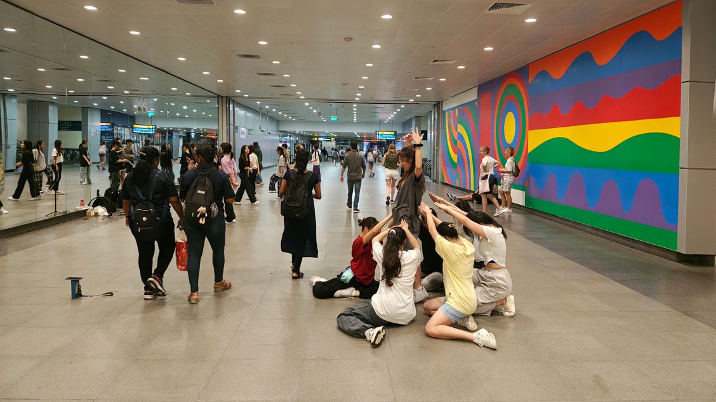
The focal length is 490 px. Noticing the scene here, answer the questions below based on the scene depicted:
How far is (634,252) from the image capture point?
8152 mm

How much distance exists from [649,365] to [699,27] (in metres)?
5.79

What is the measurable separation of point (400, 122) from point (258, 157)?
22.1m

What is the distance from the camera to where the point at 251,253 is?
24.7 ft

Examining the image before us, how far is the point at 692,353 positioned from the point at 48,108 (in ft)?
37.9

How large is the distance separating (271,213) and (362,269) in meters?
7.35

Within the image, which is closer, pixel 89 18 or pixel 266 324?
pixel 266 324

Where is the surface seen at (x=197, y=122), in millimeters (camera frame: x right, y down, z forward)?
(-7086, -3481, 21642)

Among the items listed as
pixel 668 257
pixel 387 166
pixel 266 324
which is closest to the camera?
pixel 266 324

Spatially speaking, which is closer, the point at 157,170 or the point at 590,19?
the point at 157,170

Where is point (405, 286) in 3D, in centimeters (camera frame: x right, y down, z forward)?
(41, 73, 423)

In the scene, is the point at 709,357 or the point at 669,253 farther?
the point at 669,253

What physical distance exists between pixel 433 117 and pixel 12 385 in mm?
22966

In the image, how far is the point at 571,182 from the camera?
10.9 meters

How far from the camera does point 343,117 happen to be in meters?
36.6

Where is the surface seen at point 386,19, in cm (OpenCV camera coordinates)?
(53, -334, 903)

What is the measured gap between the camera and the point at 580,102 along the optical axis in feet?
34.4

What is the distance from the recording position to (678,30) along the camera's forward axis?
745 centimetres

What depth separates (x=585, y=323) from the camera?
462cm

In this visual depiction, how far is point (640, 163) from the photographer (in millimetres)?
8365

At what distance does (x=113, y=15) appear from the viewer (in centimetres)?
920

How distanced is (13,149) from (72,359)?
7088 mm

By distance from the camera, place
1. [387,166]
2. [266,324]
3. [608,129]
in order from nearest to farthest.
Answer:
[266,324] → [608,129] → [387,166]
